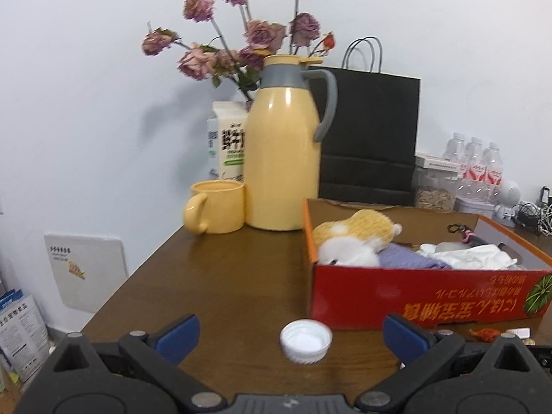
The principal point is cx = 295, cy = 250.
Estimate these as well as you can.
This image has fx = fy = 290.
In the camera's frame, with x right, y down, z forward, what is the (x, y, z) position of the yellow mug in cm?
(-12.7, -5.9, 46.5)

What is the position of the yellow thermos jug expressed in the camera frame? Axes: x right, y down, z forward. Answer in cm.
(-1.3, -18.6, 44.5)

